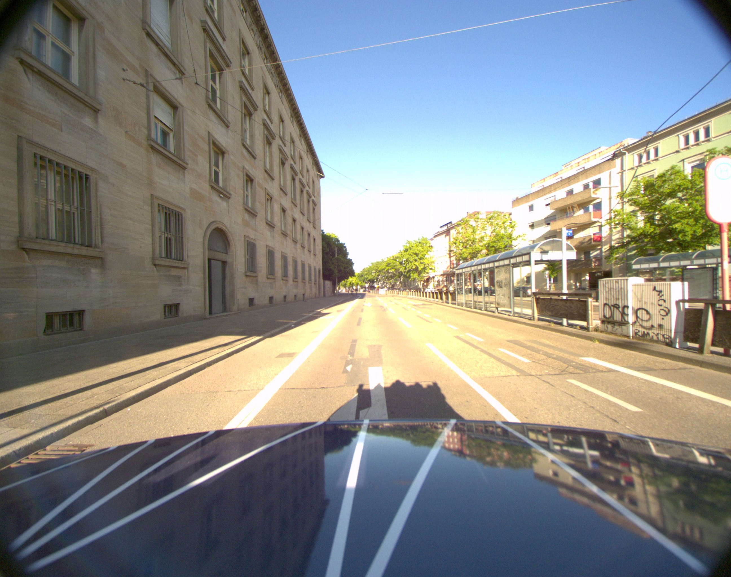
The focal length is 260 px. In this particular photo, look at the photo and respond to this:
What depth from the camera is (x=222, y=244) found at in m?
13.6

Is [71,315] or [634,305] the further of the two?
[71,315]

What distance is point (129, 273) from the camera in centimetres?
802

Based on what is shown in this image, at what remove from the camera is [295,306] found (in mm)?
21769

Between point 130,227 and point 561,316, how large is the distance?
13.9 meters

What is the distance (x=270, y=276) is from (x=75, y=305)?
12756mm

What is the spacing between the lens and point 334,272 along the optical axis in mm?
52451

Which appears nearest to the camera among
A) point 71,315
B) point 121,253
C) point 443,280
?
point 71,315

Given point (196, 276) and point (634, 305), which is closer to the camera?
point (634, 305)

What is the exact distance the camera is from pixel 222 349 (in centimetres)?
705

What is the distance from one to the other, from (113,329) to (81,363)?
2.39m

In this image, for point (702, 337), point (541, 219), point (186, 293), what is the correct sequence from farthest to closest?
point (541, 219) > point (186, 293) > point (702, 337)

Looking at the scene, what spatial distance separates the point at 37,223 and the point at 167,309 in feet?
14.4

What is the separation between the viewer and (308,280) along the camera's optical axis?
31.9 m

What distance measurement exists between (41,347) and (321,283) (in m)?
35.2

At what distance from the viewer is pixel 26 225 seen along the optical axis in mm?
5595

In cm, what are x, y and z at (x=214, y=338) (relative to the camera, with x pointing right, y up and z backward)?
(-497, -154, -838)

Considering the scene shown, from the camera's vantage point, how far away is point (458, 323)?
10910mm

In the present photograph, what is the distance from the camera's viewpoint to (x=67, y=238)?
670 centimetres

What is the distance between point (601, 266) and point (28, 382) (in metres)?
42.3

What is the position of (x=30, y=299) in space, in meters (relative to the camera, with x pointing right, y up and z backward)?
(-7.42, -0.18, -5.66)

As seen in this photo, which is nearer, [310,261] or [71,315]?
[71,315]

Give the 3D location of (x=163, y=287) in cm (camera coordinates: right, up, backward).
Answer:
(-741, 14, -936)
